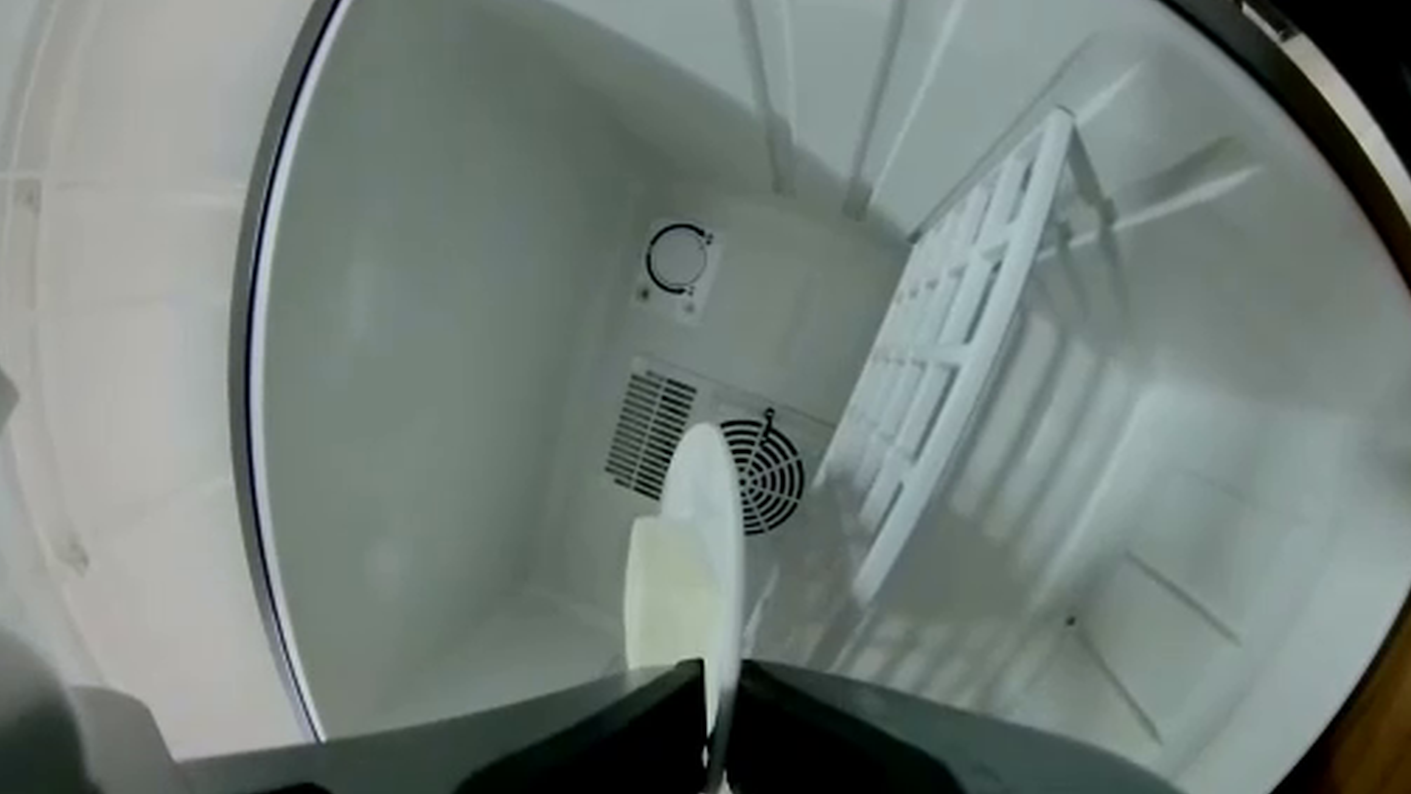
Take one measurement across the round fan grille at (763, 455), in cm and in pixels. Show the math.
Physical span ≈ 6.8 cm
Edges: (755, 419), (780, 523)
Span in pixels = √((780 - 755)² + (523 - 419)²) = 107 px
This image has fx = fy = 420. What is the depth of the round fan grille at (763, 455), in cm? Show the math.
Depth = focal length × physical span / span in pixels = 420 × 6.8 / 107 = 26.7 cm
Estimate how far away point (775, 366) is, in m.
0.251
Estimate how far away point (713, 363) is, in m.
0.259
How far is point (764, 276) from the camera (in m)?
0.241
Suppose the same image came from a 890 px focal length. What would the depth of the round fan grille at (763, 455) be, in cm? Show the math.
Depth = focal length × physical span / span in pixels = 890 × 6.8 / 107 = 56.6 cm
